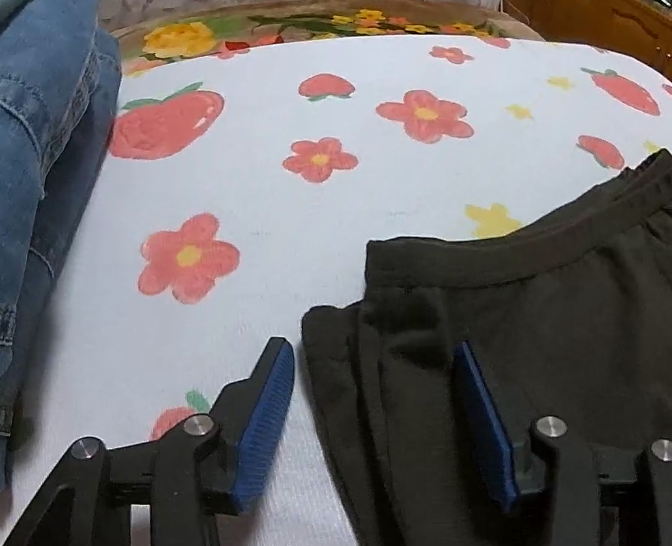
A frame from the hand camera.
Question: How much more depth does point (401, 80) have than point (466, 374)? Reply in plain English.
Answer: It's 13.3 cm deeper.

Question: Which has the larger depth value, point (552, 14) or point (666, 64)? Reply in plain English.
Answer: Point (552, 14) lies farther out.

Question: What's the depth of point (85, 347) in this frame? Reply in plain English.
Answer: That's 12.8 cm.

Question: What's the distance from my viewpoint to point (510, 230)? Reply in plain English.
Answer: Depth: 16.0 cm.

Question: Distance from camera to point (629, 359): does it exceed 20 cm? True or false?
Answer: false

